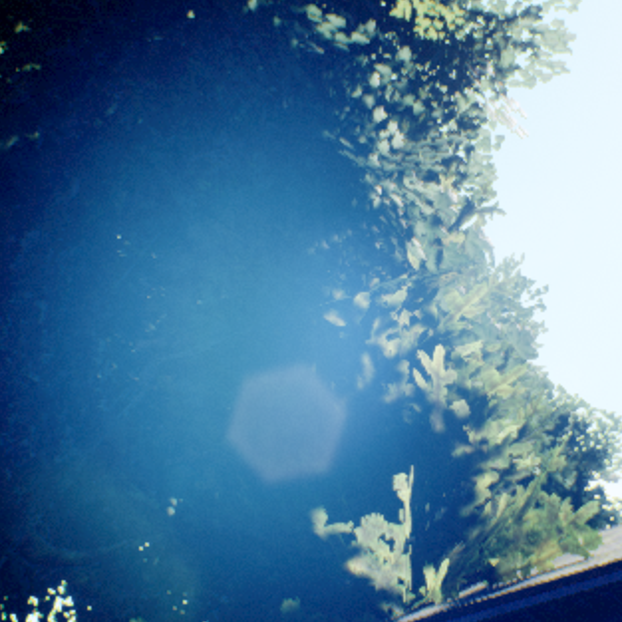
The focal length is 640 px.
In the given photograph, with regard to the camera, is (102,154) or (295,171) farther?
(102,154)

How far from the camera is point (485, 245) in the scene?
30.2ft

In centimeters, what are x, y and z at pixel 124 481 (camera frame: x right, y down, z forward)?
(-300, 287, 1144)

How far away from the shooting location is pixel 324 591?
758cm

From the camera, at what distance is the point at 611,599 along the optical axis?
5127mm

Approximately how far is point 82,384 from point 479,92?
9.22 m

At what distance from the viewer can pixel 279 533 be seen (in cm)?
752

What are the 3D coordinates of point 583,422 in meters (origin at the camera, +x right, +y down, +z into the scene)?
(9.90, 4.05, 21.68)

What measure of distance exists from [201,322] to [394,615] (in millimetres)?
4427

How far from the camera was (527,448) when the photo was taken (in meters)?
7.30

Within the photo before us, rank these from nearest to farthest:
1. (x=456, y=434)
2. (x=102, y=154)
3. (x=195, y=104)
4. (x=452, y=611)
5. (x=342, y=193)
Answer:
(x=452, y=611) < (x=456, y=434) < (x=342, y=193) < (x=195, y=104) < (x=102, y=154)

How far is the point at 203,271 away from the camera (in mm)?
8812

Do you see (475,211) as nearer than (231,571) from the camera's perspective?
No

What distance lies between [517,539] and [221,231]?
544 cm

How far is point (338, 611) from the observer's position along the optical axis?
787 cm

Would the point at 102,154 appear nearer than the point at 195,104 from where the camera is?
No

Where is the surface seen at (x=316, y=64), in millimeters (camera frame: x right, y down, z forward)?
(135, -3200, 8389)

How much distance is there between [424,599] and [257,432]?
3.29 meters

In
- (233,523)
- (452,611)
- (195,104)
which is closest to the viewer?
(452,611)

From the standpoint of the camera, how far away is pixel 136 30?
27.0ft

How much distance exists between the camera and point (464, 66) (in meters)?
12.5

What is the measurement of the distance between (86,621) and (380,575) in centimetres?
296

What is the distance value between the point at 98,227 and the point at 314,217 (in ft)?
12.5
